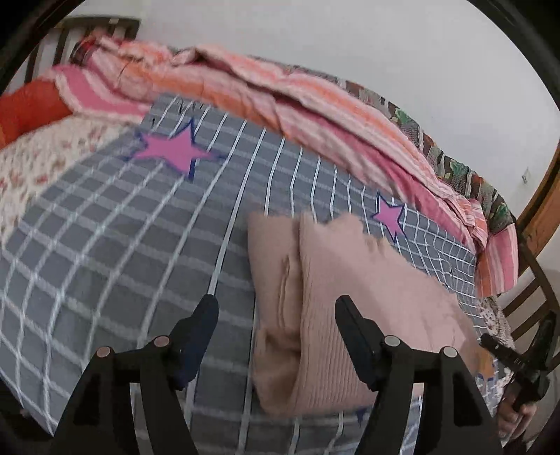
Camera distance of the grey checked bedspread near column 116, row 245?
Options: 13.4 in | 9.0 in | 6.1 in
6.1 in

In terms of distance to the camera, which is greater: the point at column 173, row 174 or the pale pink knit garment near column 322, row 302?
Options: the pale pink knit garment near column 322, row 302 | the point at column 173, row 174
the point at column 173, row 174

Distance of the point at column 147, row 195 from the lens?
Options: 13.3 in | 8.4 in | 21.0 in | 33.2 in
8.4 in

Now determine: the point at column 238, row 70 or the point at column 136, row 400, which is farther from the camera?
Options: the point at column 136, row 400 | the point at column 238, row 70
the point at column 238, row 70

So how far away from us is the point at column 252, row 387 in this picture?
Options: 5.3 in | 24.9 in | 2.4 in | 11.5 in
5.3 in

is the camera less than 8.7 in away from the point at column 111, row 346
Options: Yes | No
Yes

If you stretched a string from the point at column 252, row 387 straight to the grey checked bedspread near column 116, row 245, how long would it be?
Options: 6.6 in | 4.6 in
6.6 in

